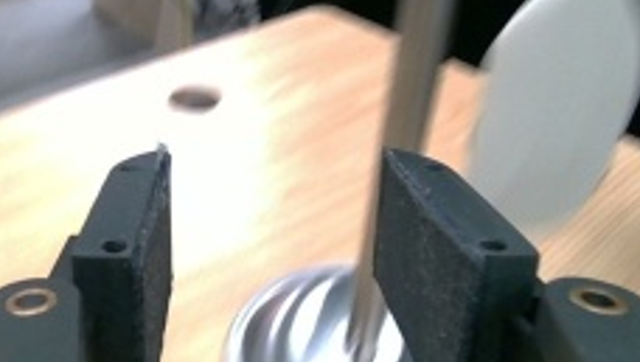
whether the pole near (430, 40) is farther from the viewer than the point at (65, 68)
Write 1 for yes and 0 for no. 0
Out of the point at (82, 4) and the point at (147, 310), which one is the farther away? Answer in a sentence. The point at (82, 4) is further.
Distance of the point at (60, 65) from the lens? Tell me briefly. Roughly 1682 mm.
Is the point at (74, 326) less than 30 mm away from where the picture was taken? Write 1 for yes and 0 for no. 0
how far away is the point at (287, 29) from the camera in this shot
Tell me briefly. Maybe 688 mm.
